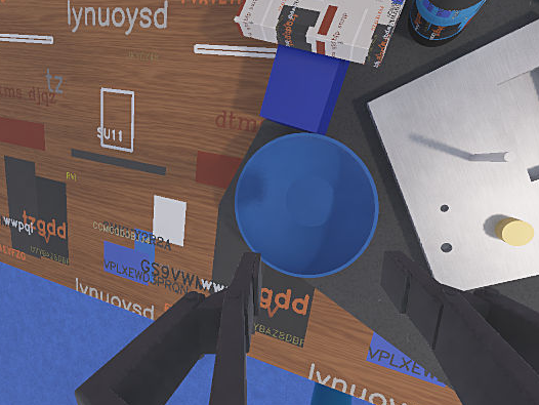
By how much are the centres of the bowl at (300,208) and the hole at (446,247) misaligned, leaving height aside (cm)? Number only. 13.3
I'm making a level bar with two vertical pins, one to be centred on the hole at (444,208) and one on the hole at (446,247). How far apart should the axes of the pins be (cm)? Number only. 3.6
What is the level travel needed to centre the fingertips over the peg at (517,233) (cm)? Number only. 13.9
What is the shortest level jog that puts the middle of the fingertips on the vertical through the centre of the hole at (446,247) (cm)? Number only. 9.7
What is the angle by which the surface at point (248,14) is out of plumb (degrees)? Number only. 71
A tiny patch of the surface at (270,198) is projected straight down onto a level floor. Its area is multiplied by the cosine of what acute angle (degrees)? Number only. 41
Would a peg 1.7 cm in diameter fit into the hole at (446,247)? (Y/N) N
